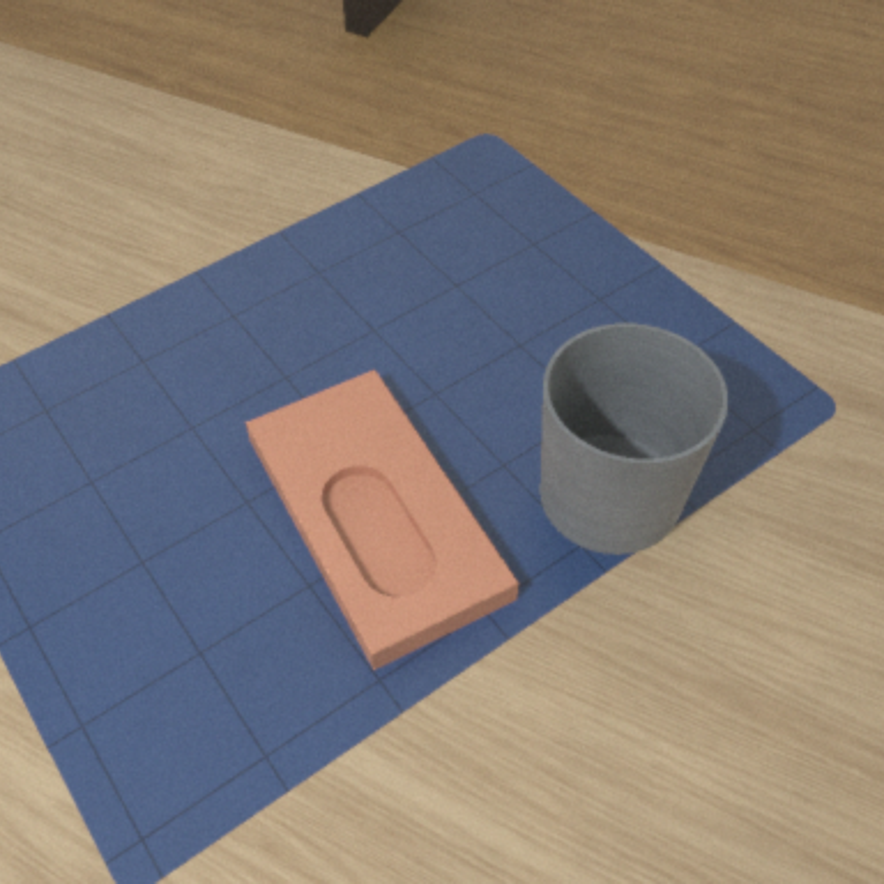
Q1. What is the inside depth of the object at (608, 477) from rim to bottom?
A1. 6.5 centimeters.

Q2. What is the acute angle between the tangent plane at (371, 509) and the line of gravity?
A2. 90 deg.

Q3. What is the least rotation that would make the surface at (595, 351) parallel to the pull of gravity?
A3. 3 deg.

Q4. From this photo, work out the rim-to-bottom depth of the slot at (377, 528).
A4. 0.7 centimeters.

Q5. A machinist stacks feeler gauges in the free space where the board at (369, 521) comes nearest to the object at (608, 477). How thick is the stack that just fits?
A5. 3.1 centimeters.

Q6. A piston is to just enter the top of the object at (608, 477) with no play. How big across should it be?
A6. 6.4 centimeters.

